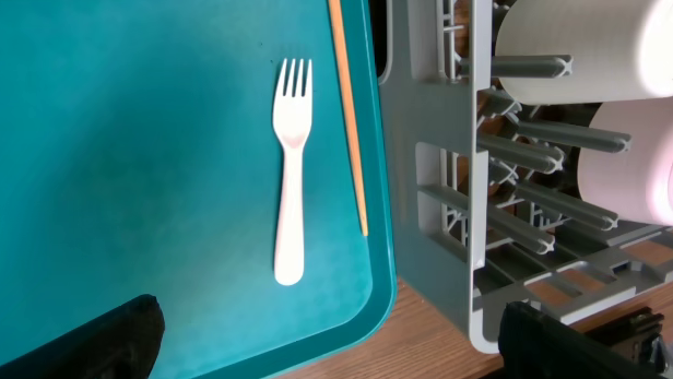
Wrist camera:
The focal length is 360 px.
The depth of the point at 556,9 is 19.7 cm.
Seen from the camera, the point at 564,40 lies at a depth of 19.1 cm.
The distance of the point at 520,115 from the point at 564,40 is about 9.2 cm.
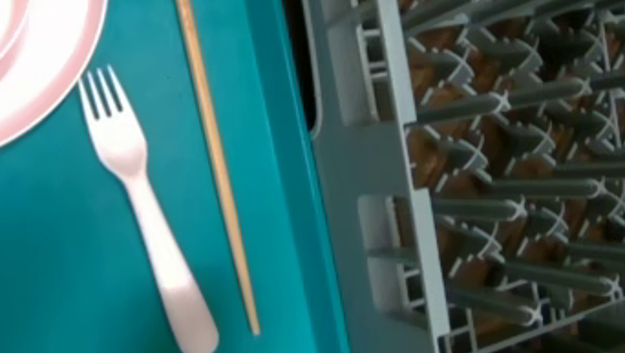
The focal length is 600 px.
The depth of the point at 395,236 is 28.3 cm.
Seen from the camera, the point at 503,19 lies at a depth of 38.1 cm.
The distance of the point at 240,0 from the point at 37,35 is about 10.7 cm.
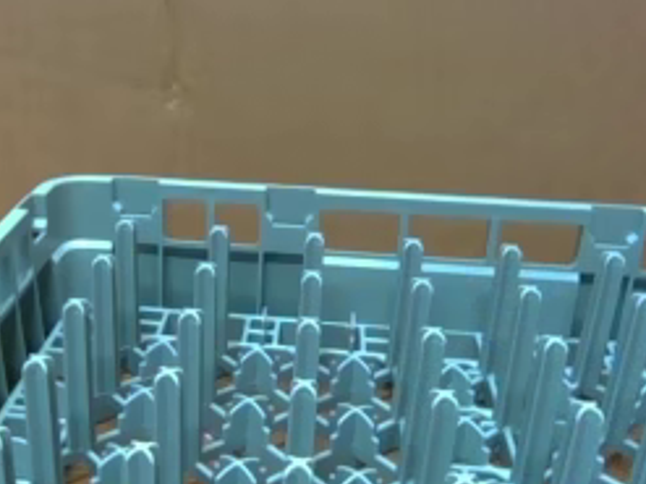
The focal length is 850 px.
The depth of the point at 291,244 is 51.8 cm.
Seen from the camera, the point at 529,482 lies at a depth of 39.1 cm.
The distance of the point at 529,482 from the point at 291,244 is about 20.0 cm.
